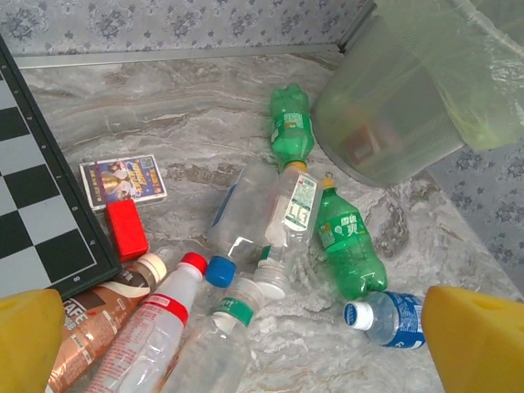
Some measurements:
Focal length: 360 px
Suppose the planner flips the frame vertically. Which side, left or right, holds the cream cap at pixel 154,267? Left
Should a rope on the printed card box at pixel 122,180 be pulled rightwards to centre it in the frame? Yes
